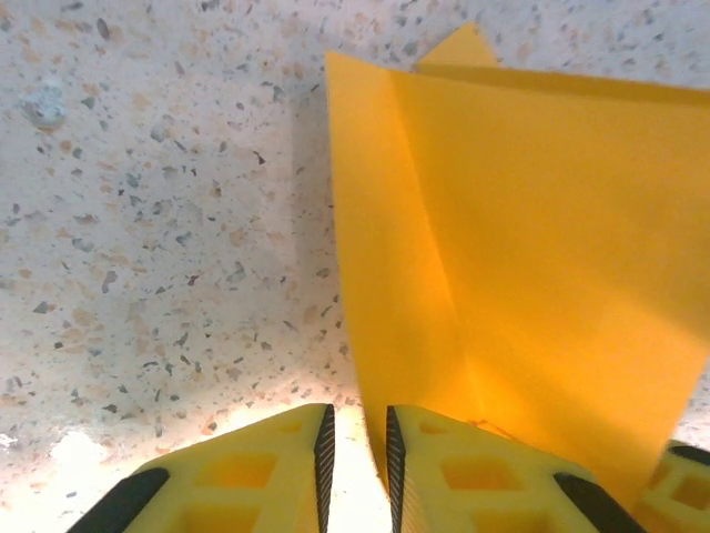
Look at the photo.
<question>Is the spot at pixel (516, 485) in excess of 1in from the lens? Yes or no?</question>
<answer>yes</answer>
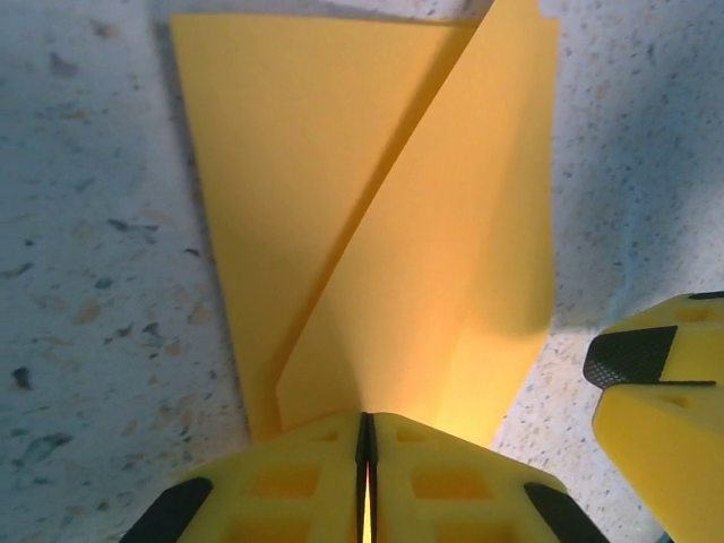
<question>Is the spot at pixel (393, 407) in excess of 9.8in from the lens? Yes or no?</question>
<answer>no</answer>
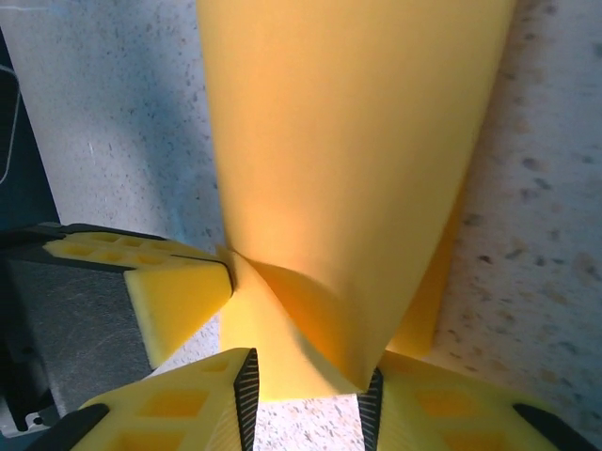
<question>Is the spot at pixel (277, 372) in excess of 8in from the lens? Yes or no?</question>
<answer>no</answer>
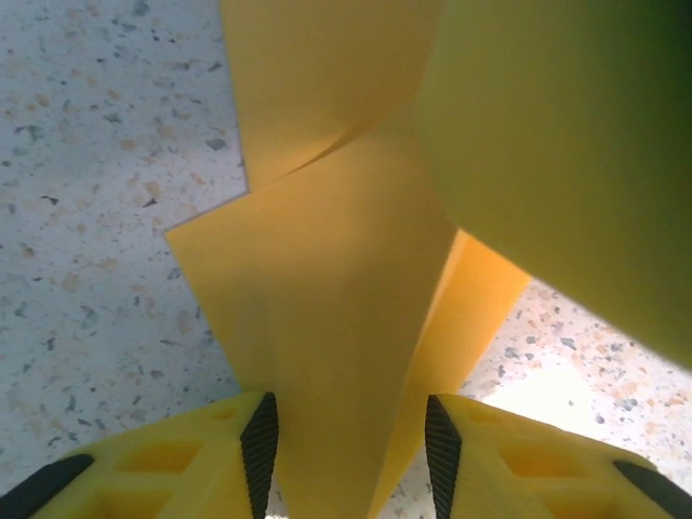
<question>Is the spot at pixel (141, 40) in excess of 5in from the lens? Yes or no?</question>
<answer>no</answer>
